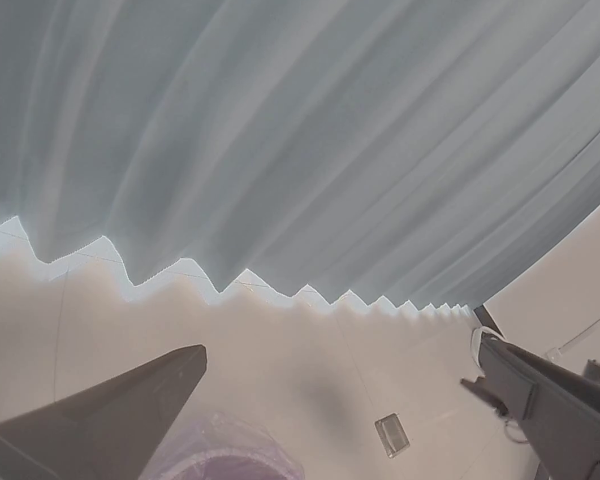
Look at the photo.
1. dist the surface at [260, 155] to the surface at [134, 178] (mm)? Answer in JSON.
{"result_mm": 247}
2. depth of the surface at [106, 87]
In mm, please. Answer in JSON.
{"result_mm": 317}
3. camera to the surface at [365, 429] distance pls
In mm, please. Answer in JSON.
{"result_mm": 759}
